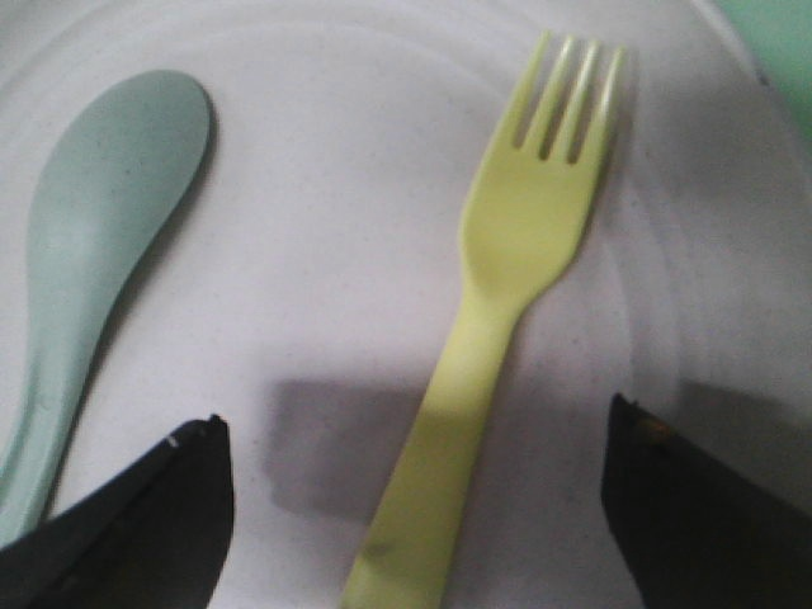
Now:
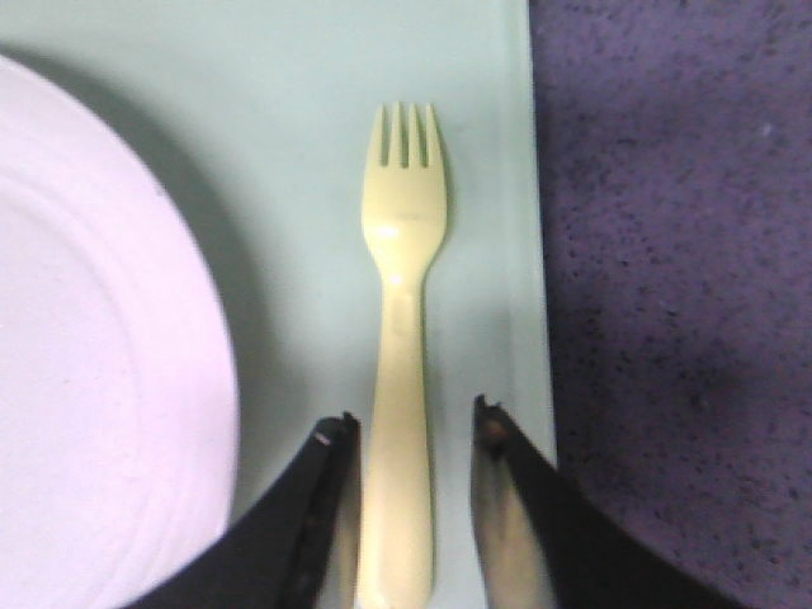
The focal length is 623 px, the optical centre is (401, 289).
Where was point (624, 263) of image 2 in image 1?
out of view
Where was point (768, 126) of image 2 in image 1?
out of view
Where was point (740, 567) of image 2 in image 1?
out of view
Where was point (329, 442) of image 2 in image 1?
on the gripper
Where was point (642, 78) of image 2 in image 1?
out of view
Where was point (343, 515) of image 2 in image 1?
on the gripper
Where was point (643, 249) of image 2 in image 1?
out of view
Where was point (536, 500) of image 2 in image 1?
on the gripper
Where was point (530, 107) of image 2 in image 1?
out of view
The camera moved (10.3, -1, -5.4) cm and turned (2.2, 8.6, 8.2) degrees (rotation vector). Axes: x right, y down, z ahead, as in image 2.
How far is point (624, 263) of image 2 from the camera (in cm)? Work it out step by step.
Same point in image 1: out of view, so can't triangulate
Estimated depth ≈ 19.6 cm
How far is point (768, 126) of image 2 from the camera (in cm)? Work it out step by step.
Same point in image 1: out of view, so can't triangulate
Estimated depth ≈ 19.8 cm
